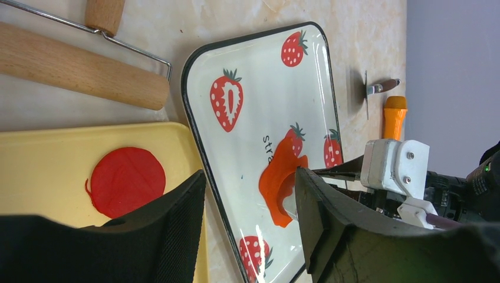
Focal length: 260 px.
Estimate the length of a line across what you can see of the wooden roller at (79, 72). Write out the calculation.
Physical span ≈ 2.9 cm
Endpoints: (73, 90), (87, 50)
Span in the image = √((87 − 73)² + (90 − 50)²) = 42 px
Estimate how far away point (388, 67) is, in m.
0.612
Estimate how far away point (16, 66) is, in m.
0.151
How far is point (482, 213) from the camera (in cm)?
21.3
